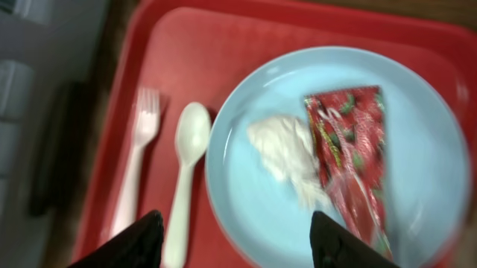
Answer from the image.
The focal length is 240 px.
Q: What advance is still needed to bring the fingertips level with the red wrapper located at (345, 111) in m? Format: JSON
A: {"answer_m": 0.113}
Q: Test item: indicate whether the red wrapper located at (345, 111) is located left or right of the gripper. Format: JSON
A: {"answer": "right"}
